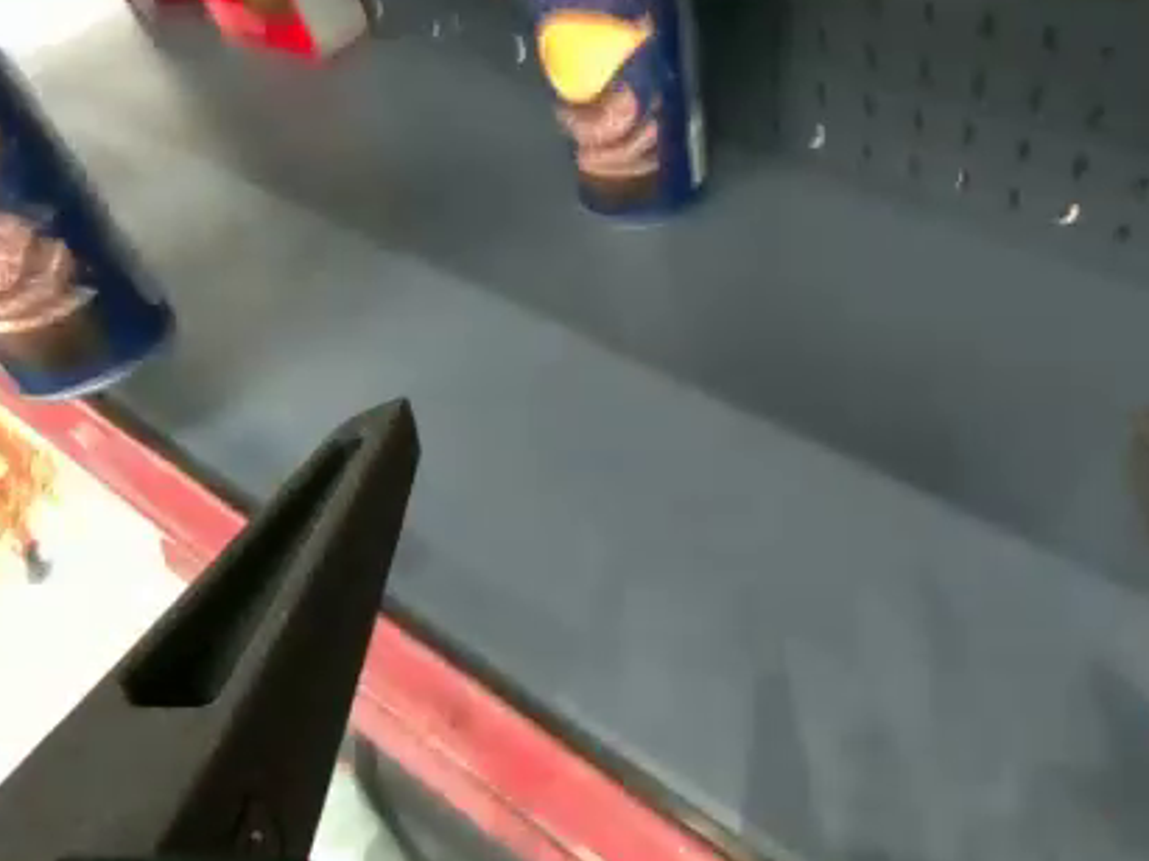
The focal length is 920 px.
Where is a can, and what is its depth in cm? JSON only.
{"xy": [610, 1], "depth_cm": 36.5}
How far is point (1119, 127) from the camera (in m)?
0.376
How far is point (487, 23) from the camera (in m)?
0.532
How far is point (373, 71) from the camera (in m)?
0.563
